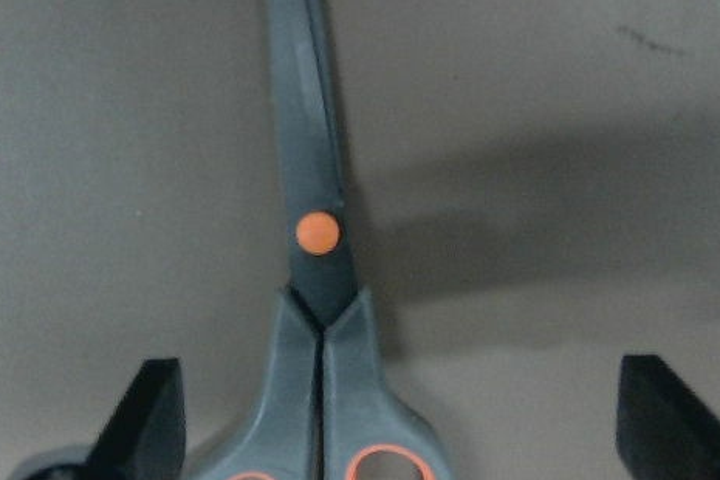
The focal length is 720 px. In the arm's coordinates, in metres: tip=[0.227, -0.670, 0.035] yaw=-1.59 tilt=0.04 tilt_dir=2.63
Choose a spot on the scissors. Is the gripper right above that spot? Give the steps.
Scissors: at (319, 290)
Where the gripper would land: (398, 329)
Error right in the picture ≈ -0.018 m
Error up in the picture ≈ 0.013 m
Picture right, in the arm's axes = (cos(yaw), sin(yaw)) = (cos(-1.59), sin(-1.59)) = (-0.019, -1.000)
Picture up, in the arm's axes = (-sin(yaw), cos(yaw)) = (1.000, -0.019)
Move = error right × picture right + error up × picture up = -0.018 × (-0.019, -1.000) + 0.013 × (1.000, -0.019) = (0.013, 0.018) m
Target = tip + move = (0.227, -0.670) + (0.013, 0.018) = (0.240, -0.652) m
Length of the move = √(0.013² + 0.018²) = 0.022 m
Lined up (within 0.02 m)? 0.022 ≥ 0.02, so no
